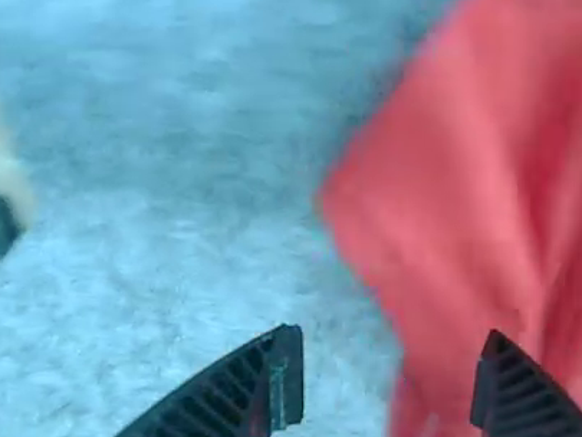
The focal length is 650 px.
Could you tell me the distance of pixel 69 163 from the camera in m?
0.165

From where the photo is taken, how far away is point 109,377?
198 millimetres

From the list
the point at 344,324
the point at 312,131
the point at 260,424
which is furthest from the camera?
the point at 344,324

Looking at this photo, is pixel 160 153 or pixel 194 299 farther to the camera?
pixel 194 299

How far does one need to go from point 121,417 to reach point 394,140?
0.125m

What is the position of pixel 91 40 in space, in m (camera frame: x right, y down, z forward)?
(-0.044, -0.039, 0.149)

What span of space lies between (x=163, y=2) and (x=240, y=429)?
9.1cm

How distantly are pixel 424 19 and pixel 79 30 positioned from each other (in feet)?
0.246

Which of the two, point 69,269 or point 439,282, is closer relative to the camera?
point 439,282

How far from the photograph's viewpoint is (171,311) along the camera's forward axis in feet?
0.604

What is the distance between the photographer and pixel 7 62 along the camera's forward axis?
0.504 feet

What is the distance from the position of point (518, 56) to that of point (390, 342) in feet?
0.277

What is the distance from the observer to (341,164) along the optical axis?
15.6cm

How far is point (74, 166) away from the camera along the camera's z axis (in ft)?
0.541

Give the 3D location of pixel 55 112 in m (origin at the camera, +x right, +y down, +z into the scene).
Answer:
(-0.055, -0.025, 0.159)

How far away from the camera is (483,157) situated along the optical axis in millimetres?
144

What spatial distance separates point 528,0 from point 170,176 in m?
0.091

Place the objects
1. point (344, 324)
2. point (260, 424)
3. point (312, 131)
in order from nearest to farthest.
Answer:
1. point (260, 424)
2. point (312, 131)
3. point (344, 324)

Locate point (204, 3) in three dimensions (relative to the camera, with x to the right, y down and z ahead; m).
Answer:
(-0.018, -0.046, 0.142)

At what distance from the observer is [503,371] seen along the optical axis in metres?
0.114

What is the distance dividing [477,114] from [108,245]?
0.328 ft

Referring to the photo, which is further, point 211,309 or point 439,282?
point 211,309

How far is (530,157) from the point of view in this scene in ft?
0.481
